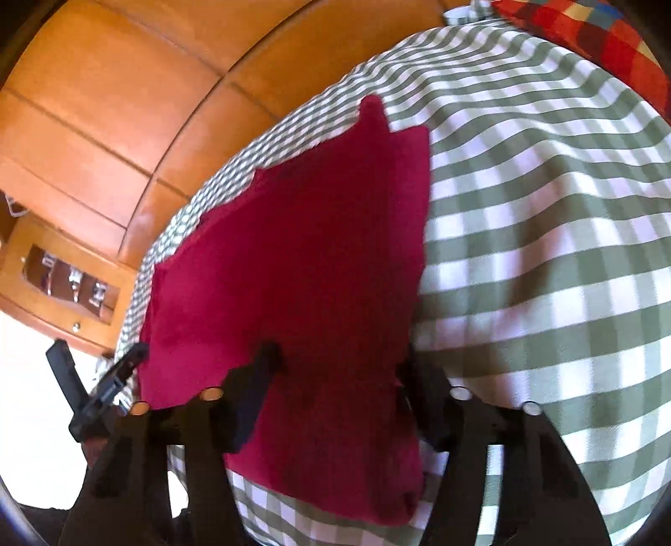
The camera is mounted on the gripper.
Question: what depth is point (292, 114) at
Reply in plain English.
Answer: Point (292, 114) appears at a camera distance of 365 mm.

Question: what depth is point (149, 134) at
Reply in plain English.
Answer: Point (149, 134) appears at a camera distance of 442 mm.

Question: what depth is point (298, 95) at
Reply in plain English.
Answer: Point (298, 95) appears at a camera distance of 405 mm.

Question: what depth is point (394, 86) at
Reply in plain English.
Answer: Point (394, 86) appears at a camera distance of 218 mm.

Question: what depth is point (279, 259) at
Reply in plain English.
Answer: Point (279, 259) appears at a camera distance of 191 mm.

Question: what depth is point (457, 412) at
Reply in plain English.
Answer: Point (457, 412) appears at a camera distance of 66 mm.

